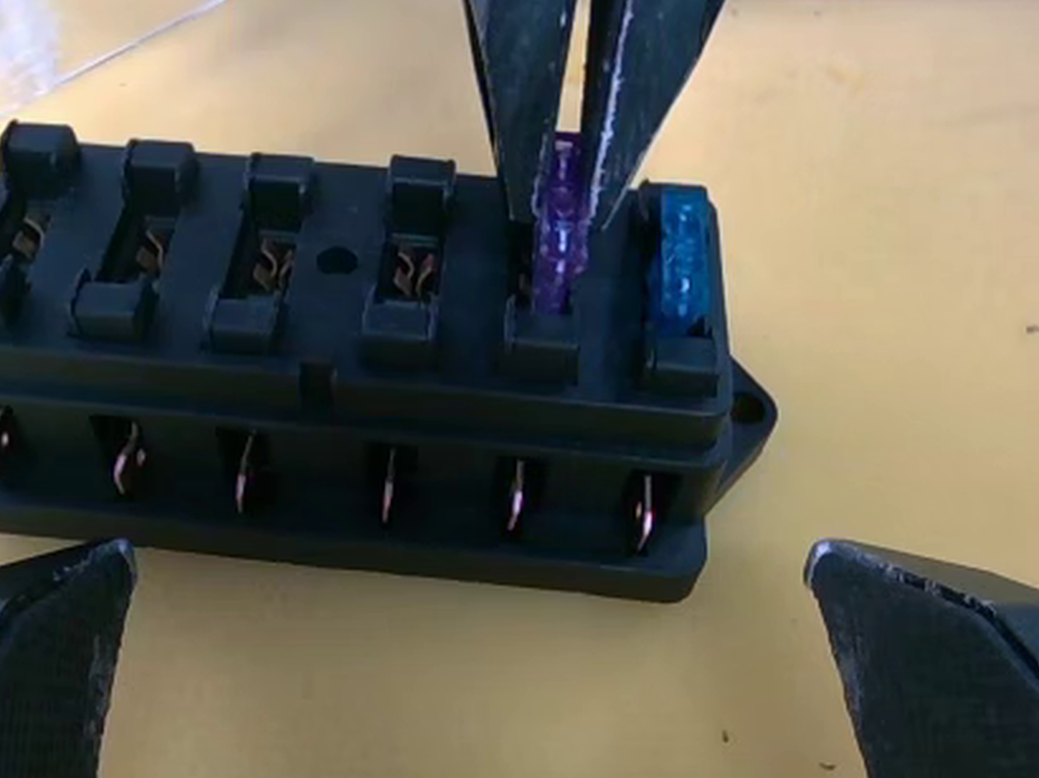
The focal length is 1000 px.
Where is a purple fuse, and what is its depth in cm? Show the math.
Position in the image: (561, 204)
Edge pixels: (555, 313), (570, 134)
Apparent size = √((570 − 555)² + (313 − 134)²) = 180 px
Actual size ≈ 2.0 cm
Distance = focal length × actual size / apparent size = 1000 × 2.0 / 180 = 11.1 cm
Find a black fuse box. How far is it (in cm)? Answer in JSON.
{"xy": [234, 356], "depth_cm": 11.4}
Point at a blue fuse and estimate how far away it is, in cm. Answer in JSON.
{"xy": [677, 274], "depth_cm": 11.2}
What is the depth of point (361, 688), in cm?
12.4
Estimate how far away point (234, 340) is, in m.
0.112
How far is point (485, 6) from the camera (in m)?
0.102
